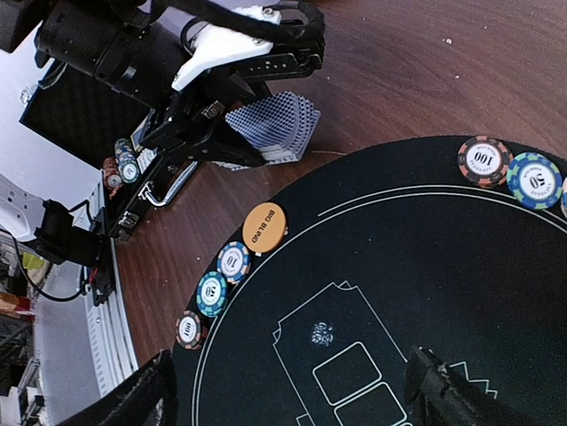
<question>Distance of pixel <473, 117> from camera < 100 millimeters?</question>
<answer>no</answer>
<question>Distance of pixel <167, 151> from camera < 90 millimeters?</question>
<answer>no</answer>
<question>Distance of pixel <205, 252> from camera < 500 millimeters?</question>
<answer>yes</answer>
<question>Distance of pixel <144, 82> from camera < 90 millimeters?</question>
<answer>no</answer>
